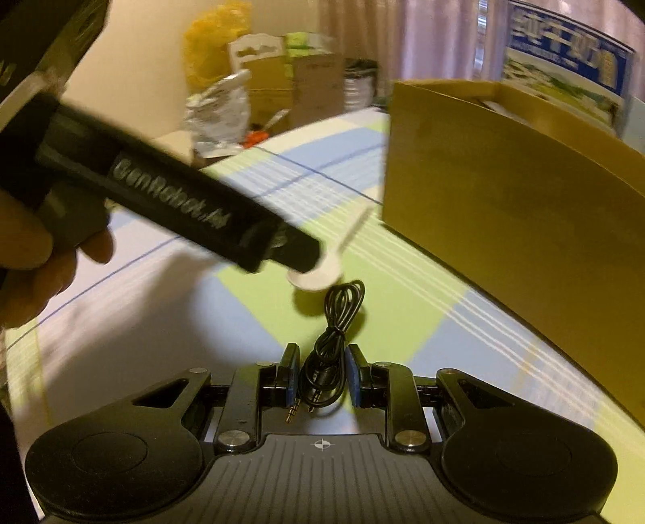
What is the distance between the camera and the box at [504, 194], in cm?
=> 15.0 centimetres
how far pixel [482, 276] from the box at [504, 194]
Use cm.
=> 6.6 centimetres
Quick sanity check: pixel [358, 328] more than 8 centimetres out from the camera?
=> yes
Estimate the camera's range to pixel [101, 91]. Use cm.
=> 95.5 centimetres
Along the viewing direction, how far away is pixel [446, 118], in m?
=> 0.154 metres
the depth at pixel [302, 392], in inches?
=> 5.2 inches
